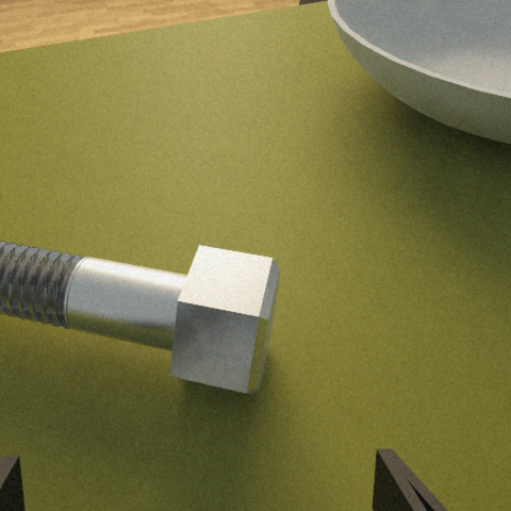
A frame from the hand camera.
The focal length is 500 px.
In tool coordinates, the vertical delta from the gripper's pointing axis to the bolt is 0.030 m up.
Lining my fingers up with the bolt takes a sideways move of 0.018 m left.
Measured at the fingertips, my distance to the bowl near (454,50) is 0.261 m.
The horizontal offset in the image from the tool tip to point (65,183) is 0.050 m left.
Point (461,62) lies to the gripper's right.
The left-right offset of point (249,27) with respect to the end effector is 0.033 m right.
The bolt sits 0.119 m from the camera.
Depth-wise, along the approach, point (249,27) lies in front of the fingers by 0.239 m.
